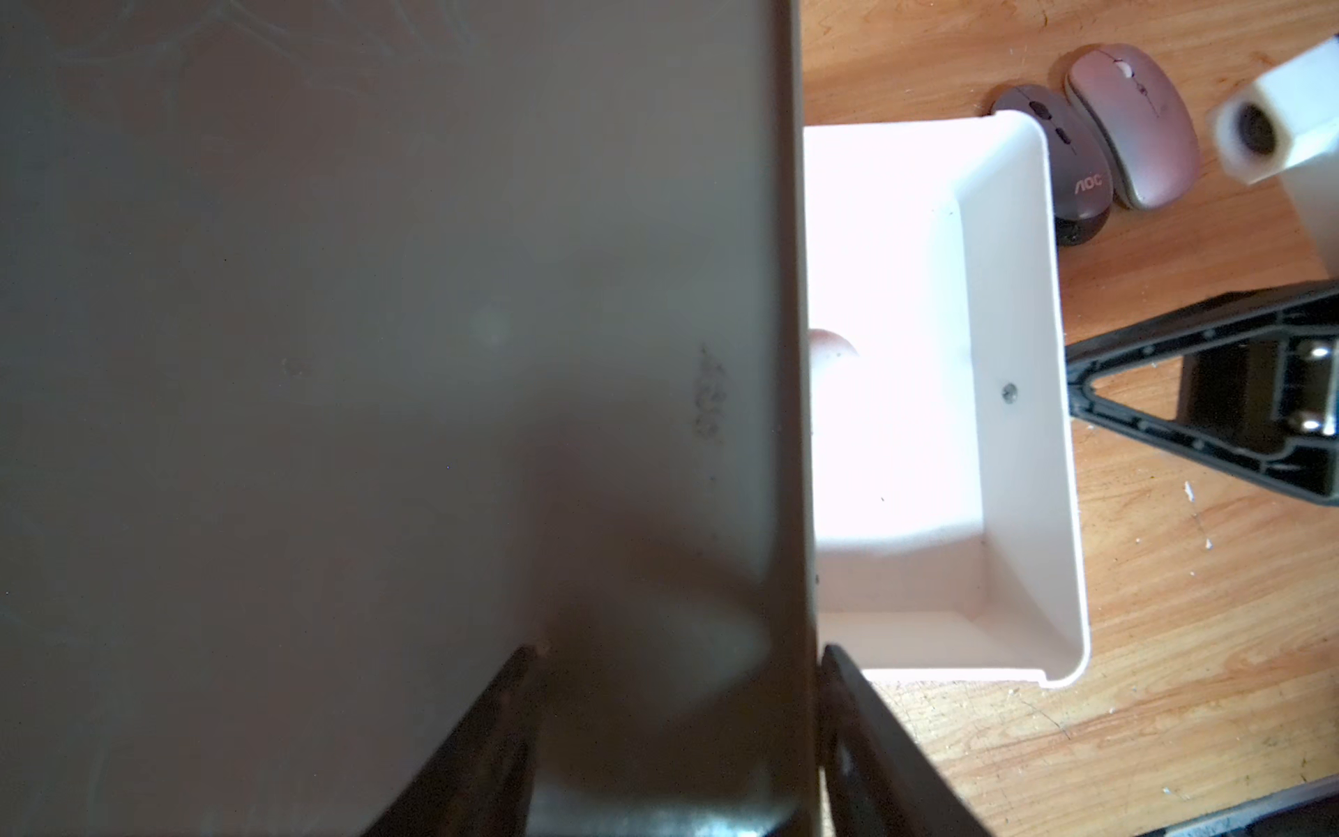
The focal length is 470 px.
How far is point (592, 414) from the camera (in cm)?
10.3
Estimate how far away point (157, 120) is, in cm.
11.3
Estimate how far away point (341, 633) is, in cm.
10.1
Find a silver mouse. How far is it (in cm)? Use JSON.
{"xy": [1123, 94], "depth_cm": 31.9}
